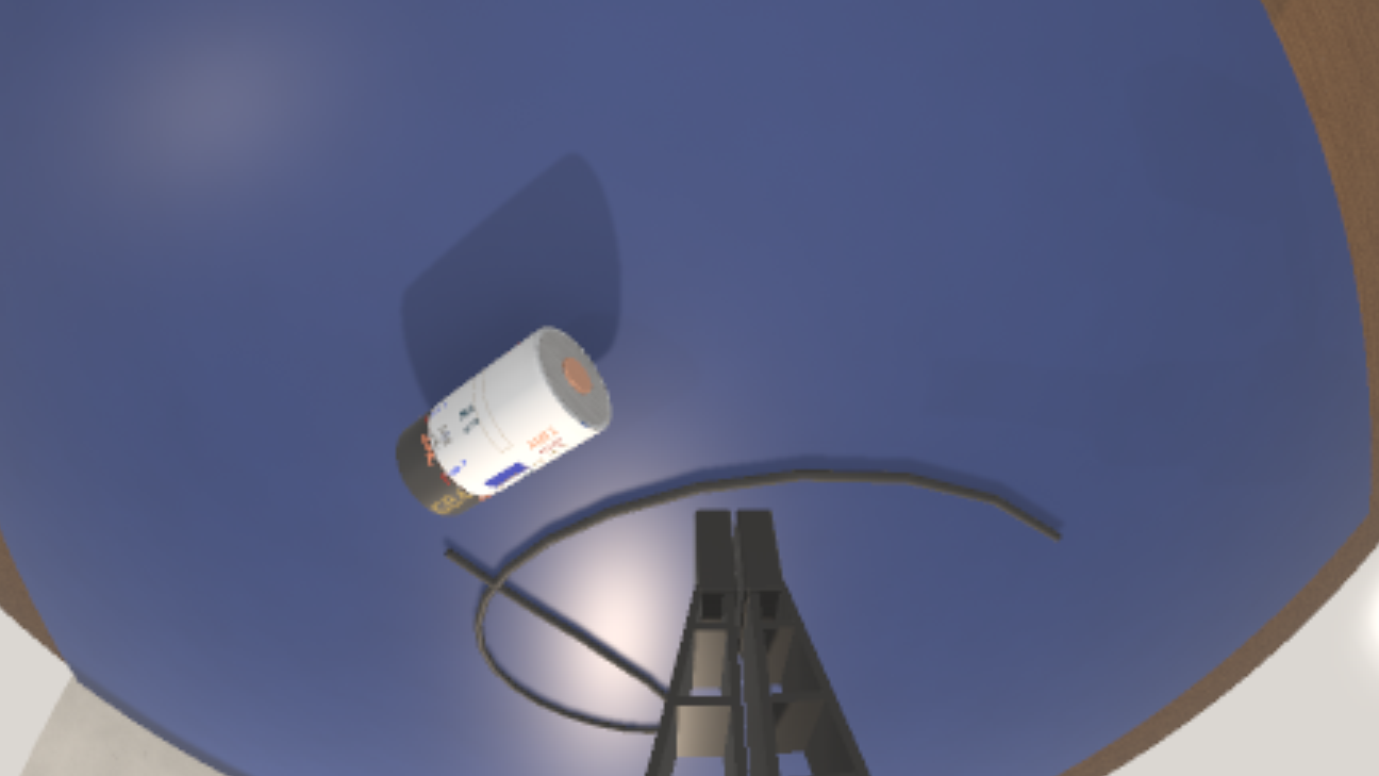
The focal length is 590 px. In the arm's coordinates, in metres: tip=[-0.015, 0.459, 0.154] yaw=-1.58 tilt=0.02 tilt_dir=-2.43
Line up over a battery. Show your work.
Battery: at (502, 423)
Going straight down, the gripper lands at: (710, 363)
Offset right in the picture ≈ -0.057 m
Offset up in the picture ≈ 0.001 m
Picture right, in the arm's axes = (cos(yaw), sin(yaw)) = (cos(-1.58), sin(-1.58)) = (-0.009, -1.000)
Picture up, in the arm's axes = (-sin(yaw), cos(yaw)) = (1.000, -0.009)
Move = offset right · picture right + offset up · picture up = -0.057 · (-0.009, -1.000) + 0.001 · (1.000, -0.009) = (0.002, 0.057) m
Goal = tip + move = (-0.015, 0.459) + (0.002, 0.057) = (-0.013, 0.516) m
Length of the move = √(0.002² + 0.057²) = 0.057 m
Lined up already (within 0.02 m)? 0.057 ≥ 0.02, so no
